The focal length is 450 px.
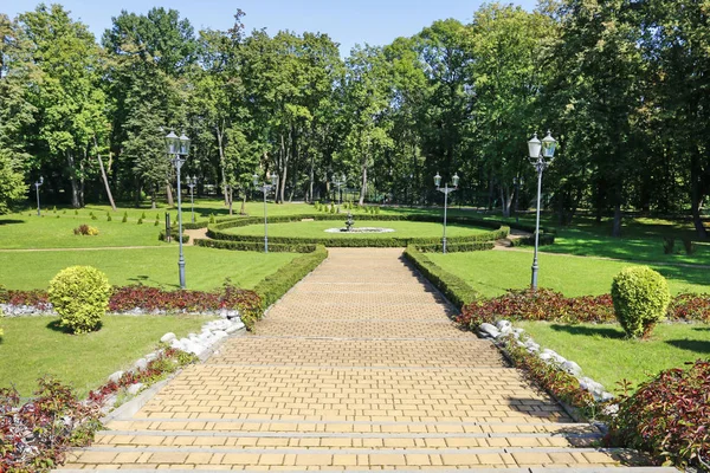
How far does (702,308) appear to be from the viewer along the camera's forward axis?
1136 centimetres

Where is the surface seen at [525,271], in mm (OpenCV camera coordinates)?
(7189, 1468, 18906)

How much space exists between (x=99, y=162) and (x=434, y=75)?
3903 centimetres

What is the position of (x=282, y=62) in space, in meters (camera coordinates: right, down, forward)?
(-8.05, -19.30, 49.72)

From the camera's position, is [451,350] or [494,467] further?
[451,350]

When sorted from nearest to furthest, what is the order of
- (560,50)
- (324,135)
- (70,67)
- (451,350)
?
(451,350), (560,50), (70,67), (324,135)

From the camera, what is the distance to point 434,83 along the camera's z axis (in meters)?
55.4

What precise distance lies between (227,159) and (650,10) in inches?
1311

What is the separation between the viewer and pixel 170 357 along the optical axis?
812 cm

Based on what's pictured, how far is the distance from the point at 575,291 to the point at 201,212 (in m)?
39.8

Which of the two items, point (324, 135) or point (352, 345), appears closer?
point (352, 345)

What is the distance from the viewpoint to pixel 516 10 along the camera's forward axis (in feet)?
141

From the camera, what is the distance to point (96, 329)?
10.5 meters

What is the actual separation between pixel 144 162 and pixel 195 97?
851cm

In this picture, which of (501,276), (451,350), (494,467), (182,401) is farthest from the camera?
(501,276)

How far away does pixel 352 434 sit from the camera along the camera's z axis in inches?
208

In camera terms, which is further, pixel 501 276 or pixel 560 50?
pixel 560 50

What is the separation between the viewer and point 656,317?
942 cm

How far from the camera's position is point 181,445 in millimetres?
4973

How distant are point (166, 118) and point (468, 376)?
2019 inches

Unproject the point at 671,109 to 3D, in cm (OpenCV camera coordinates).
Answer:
(1895, -762, 2692)

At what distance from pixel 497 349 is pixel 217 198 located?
6142 centimetres

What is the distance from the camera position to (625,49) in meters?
27.8
